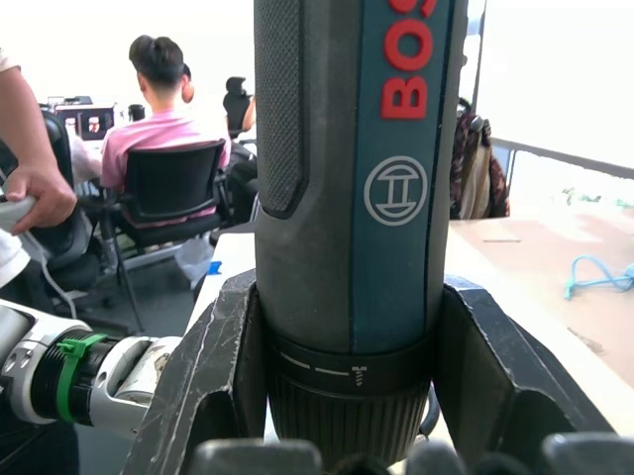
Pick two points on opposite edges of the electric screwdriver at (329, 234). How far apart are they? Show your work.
Real size ≈ 3.5 cm
Edge pixels: (256, 234), (446, 234)
Size in pixels = 446 − 256 = 190 px
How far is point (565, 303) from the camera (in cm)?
44.3
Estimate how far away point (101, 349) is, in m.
0.247
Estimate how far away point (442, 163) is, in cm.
6.5
